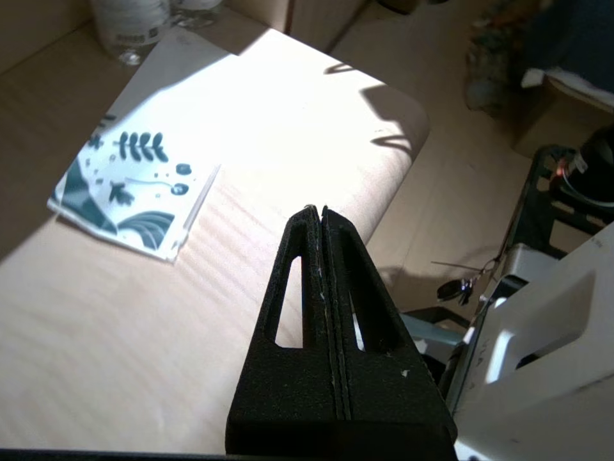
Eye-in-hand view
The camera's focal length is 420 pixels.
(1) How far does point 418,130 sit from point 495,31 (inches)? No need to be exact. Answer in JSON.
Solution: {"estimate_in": 68}
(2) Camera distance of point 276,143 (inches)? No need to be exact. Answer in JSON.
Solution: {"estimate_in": 15}
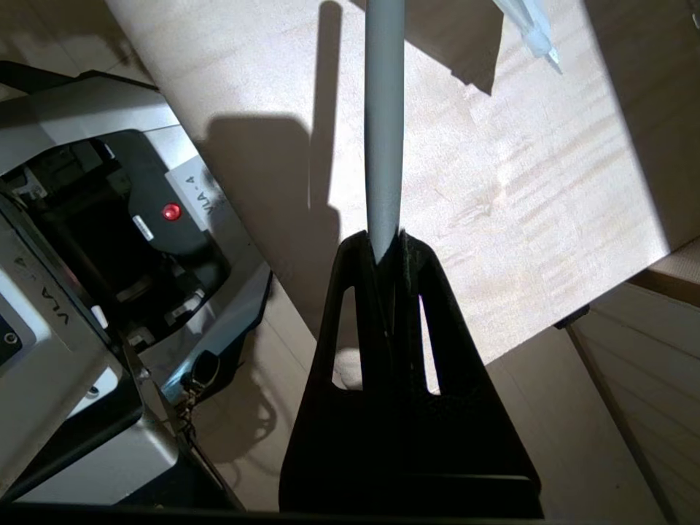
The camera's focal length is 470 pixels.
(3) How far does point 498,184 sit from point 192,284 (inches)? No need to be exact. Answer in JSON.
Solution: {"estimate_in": 28}
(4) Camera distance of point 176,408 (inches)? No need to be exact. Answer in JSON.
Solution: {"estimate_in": 18}
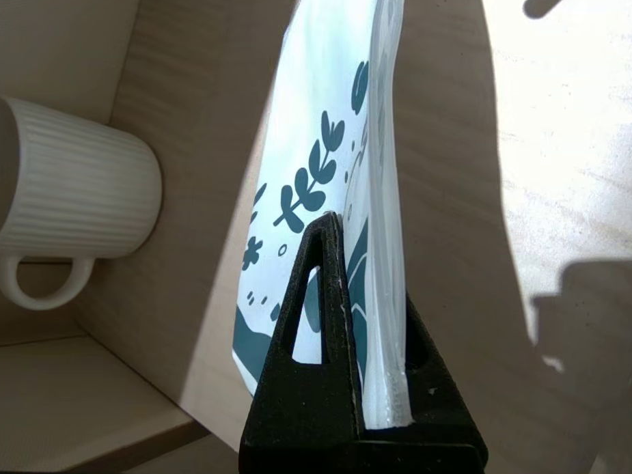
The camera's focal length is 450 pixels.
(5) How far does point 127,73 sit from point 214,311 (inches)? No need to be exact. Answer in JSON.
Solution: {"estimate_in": 8}
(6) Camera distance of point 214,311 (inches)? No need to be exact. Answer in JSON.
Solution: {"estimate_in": 11}
